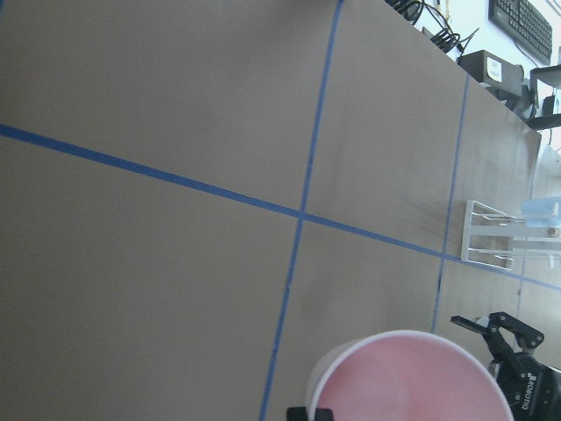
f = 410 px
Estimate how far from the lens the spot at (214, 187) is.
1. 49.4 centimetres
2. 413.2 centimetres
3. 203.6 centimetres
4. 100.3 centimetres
1

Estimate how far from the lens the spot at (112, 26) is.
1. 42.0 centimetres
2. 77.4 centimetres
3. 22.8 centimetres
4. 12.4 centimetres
1

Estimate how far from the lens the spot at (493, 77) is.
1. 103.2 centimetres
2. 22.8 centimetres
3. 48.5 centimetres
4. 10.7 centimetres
1

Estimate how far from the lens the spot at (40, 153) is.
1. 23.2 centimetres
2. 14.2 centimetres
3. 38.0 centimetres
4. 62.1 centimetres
3

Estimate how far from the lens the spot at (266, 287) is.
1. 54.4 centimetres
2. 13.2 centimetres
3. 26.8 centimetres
1

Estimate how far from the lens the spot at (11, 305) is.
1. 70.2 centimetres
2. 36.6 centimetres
2

